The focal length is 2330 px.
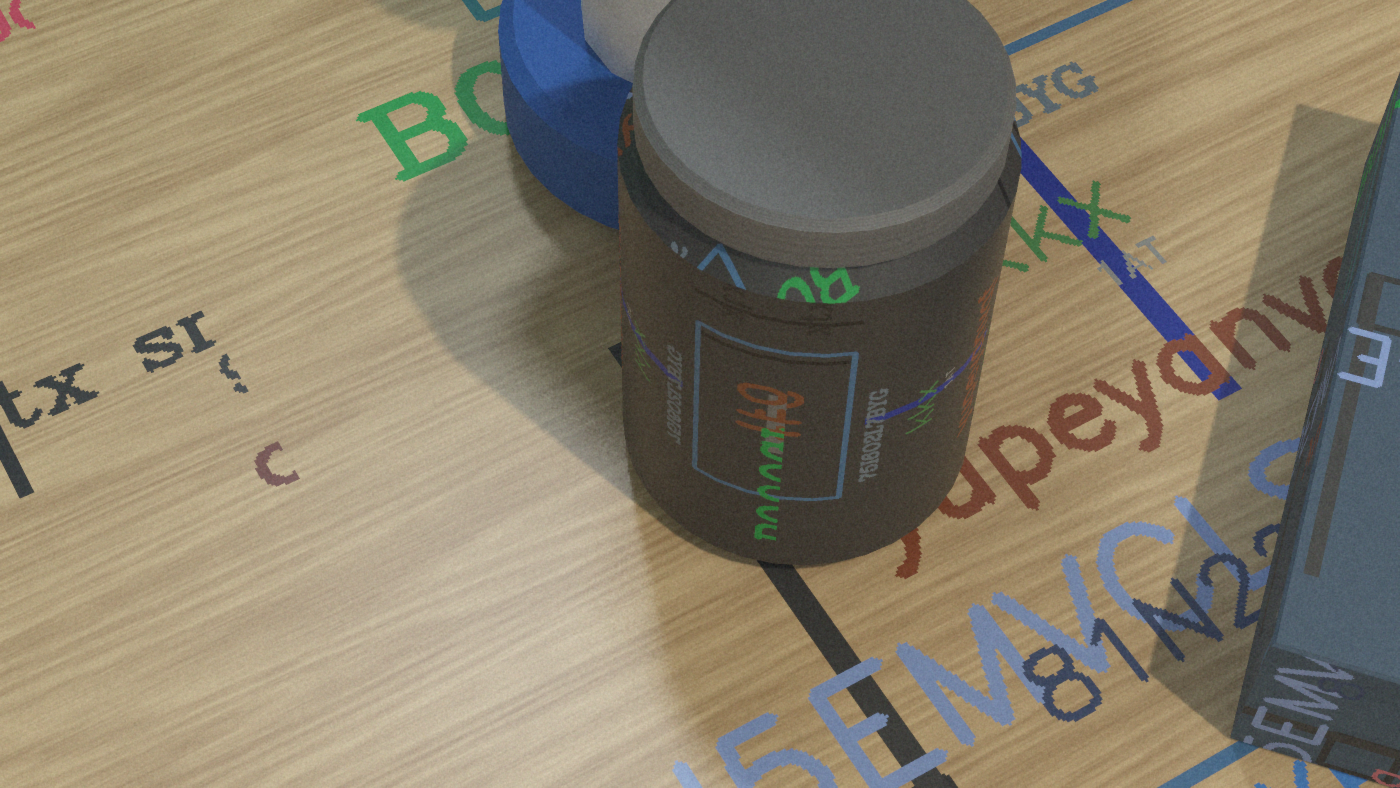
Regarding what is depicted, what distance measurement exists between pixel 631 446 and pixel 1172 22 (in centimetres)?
21.5

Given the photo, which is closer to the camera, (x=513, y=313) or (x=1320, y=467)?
(x=1320, y=467)

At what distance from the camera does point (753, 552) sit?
543mm

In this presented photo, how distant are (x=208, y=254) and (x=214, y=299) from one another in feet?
0.049

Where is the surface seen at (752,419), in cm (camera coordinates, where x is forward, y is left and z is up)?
(49.9, -1.1, -0.5)

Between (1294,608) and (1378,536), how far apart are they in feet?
0.091

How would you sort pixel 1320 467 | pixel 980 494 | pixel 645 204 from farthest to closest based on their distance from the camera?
pixel 980 494, pixel 1320 467, pixel 645 204

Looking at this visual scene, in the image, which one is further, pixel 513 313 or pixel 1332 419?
pixel 513 313

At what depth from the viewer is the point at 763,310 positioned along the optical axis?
46.7 cm

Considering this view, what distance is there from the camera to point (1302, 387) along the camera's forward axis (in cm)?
58.4

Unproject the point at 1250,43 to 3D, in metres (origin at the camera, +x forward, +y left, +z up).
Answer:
(0.652, -0.154, 0.098)

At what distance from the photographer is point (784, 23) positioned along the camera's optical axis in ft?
1.569

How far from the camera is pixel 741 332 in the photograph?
0.476m

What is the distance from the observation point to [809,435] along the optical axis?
1.642 ft

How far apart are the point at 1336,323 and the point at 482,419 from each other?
0.210 metres

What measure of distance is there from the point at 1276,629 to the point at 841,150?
0.140m

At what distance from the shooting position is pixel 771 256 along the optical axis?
45.8 centimetres

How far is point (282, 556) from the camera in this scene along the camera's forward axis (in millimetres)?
551

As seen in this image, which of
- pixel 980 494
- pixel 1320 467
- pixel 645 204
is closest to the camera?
pixel 645 204

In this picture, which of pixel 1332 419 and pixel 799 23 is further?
pixel 1332 419

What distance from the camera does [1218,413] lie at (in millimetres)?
579

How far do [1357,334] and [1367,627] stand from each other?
0.078 metres

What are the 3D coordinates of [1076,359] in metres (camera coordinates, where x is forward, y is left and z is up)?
(0.588, -0.095, 0.009)
